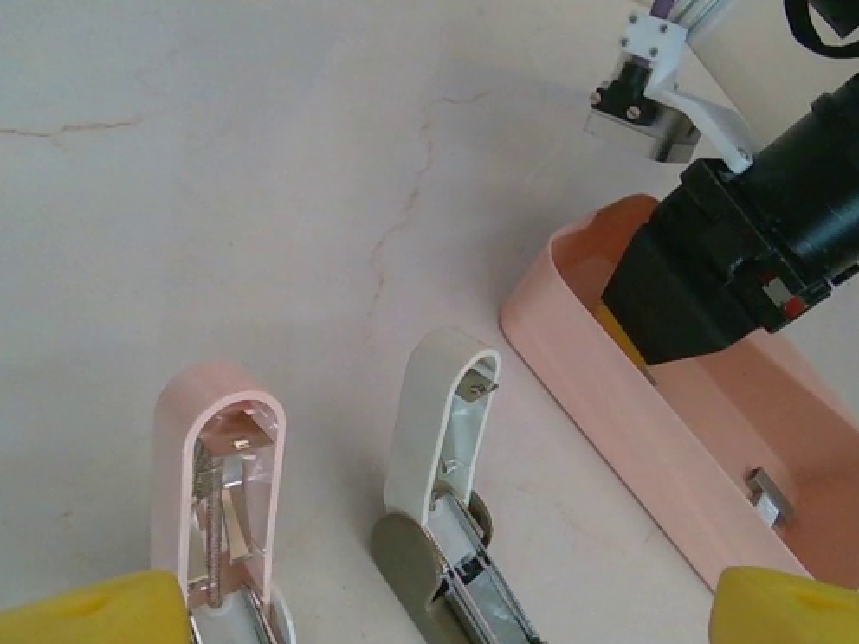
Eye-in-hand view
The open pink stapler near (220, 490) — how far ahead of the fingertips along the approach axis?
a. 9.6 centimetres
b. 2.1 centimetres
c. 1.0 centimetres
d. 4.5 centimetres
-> d. 4.5 centimetres
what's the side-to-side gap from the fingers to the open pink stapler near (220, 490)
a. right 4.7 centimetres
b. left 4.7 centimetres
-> b. left 4.7 centimetres
